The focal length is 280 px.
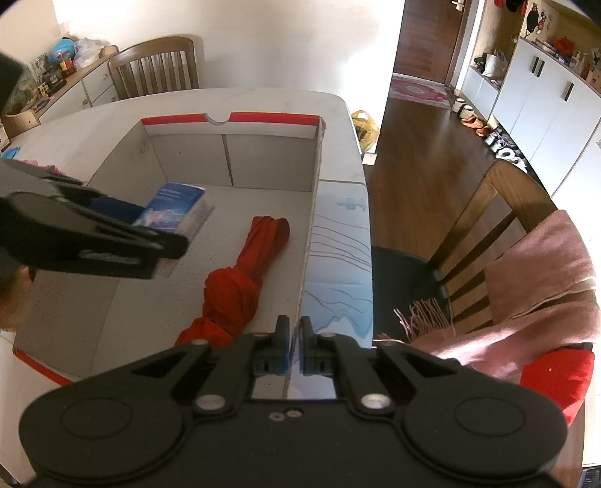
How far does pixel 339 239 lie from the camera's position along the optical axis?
30.1 cm

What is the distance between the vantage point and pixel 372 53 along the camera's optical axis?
0.929 meters

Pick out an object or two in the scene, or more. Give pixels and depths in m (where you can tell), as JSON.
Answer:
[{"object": "cloth", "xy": [240, 278], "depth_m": 0.224}, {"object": "wooden chair", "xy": [488, 233]}, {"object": "pack", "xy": [177, 207], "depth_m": 0.202}, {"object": "pink scarf", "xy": [545, 293]}]

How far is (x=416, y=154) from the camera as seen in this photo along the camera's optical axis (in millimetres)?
1565

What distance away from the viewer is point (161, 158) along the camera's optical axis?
12.16 inches

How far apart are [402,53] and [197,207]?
2.930 metres

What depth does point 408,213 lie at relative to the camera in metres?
1.288

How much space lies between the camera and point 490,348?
36.9 cm

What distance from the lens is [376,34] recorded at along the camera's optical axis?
84.6 cm

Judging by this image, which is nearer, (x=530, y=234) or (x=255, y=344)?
(x=255, y=344)

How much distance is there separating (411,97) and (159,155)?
96.01 inches

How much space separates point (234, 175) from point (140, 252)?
0.220 m

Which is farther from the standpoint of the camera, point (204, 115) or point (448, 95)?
point (448, 95)

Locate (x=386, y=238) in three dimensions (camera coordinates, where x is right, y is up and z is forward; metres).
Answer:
(0.410, 0.082, 1.201)

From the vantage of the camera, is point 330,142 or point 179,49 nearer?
point 330,142

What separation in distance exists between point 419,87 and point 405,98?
0.400 meters

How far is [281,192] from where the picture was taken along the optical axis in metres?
0.335

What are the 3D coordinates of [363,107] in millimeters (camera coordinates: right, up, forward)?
(326, 714, 1172)
